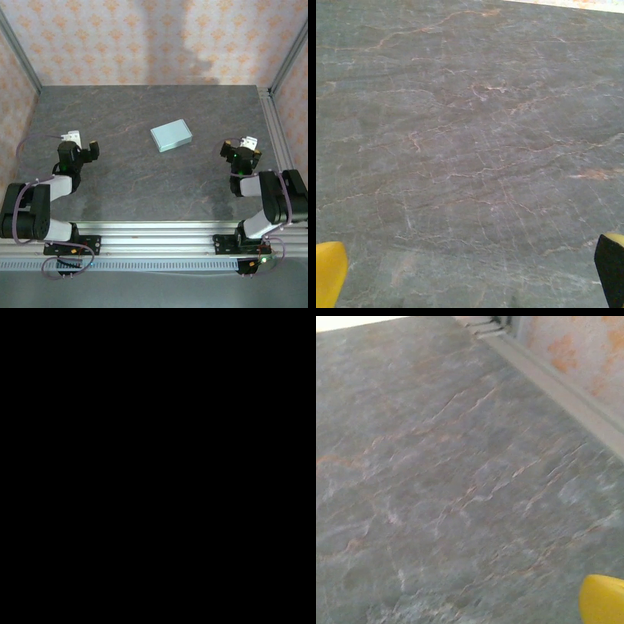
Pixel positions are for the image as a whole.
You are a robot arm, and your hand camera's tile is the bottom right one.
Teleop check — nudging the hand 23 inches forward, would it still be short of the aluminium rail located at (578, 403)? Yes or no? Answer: No
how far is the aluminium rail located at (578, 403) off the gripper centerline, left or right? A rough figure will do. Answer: Right by 6 inches
